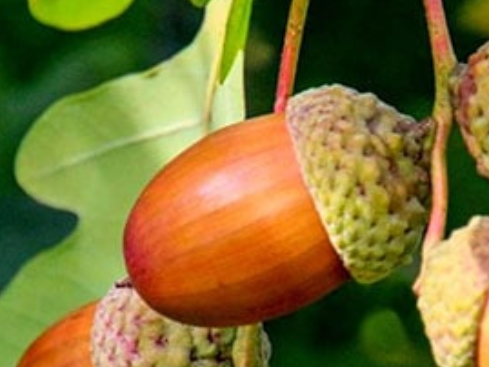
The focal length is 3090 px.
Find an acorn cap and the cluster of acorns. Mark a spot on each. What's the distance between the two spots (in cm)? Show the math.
Acorn cap: pixel (362, 175), depth ≈ 28.1 cm
Cluster of acorns: pixel (362, 229), depth ≈ 28.1 cm
Offset across the image ≈ 0.5 cm
Depth offset = 28.1 - 28.1 = 0.0 cm
Total distance = √(offset across the image² + depth offset²) = √(0.5² + 0.0²) = 0.5 cm
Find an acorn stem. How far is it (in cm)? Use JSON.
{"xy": [431, 15], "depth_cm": 28.0}
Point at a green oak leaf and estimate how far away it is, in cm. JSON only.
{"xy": [82, 266], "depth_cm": 32.5}
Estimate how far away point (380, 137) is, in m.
0.29
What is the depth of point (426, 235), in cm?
28.9
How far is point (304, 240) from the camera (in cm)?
28.2
